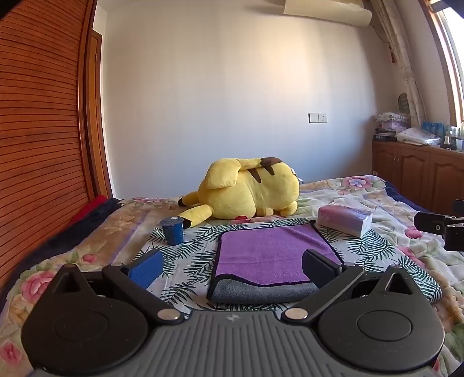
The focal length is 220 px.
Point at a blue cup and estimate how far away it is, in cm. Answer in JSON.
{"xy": [171, 225], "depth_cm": 55.6}
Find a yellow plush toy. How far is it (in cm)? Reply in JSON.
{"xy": [235, 187], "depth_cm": 75.5}
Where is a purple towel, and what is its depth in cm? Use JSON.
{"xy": [257, 258], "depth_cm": 47.6}
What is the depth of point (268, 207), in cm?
78.7
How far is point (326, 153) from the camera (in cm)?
173.0
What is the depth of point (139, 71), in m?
1.51
